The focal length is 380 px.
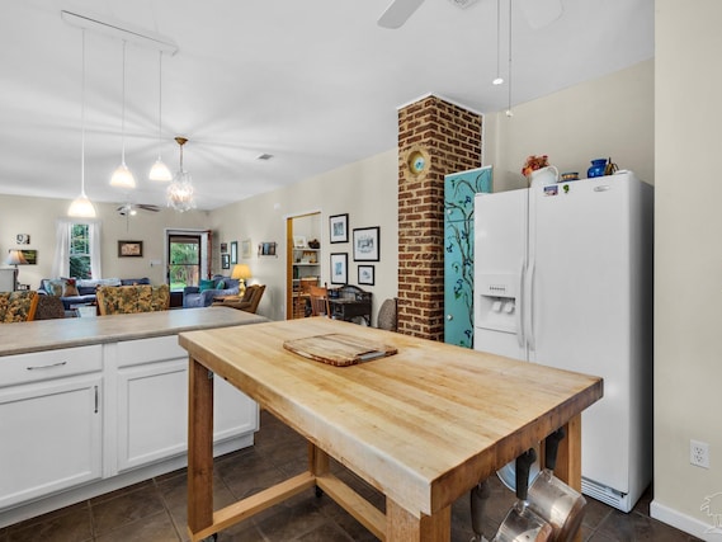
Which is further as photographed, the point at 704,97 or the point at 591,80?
the point at 591,80

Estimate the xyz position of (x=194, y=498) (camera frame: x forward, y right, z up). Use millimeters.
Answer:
(1595, -680, -933)

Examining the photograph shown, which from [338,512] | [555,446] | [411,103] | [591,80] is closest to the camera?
[555,446]

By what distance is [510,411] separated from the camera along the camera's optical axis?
786mm

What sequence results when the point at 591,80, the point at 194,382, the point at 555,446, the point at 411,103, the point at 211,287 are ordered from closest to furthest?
the point at 555,446 → the point at 194,382 → the point at 591,80 → the point at 411,103 → the point at 211,287

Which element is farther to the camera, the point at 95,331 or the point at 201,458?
the point at 95,331

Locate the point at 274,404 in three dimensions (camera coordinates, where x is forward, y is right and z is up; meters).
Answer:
(0.93, -0.21, -0.32)

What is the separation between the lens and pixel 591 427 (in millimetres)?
1943

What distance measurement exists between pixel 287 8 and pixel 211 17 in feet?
1.47

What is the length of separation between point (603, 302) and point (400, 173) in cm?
202

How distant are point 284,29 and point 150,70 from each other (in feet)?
3.81

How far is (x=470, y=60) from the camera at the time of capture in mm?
2564

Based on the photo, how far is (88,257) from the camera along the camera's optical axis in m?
8.66

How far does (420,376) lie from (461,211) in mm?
2148

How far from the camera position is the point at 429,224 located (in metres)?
3.10

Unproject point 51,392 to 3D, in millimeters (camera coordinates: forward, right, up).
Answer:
(1857, -1455, -574)

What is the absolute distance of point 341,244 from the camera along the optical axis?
5.43 meters

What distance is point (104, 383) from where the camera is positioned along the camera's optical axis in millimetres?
1986

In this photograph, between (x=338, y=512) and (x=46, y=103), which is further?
(x=46, y=103)

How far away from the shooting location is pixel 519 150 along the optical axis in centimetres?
322

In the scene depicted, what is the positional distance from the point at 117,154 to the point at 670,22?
17.9 ft

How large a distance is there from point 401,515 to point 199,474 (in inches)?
50.9

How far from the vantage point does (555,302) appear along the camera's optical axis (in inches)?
81.6
